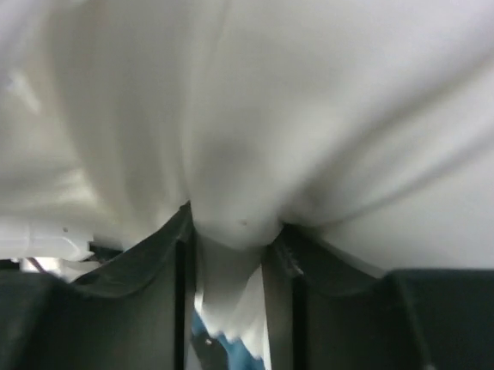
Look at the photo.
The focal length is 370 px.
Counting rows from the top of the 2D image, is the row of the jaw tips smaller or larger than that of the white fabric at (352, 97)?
larger

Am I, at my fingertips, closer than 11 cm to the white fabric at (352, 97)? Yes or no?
yes

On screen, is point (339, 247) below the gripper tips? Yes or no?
yes

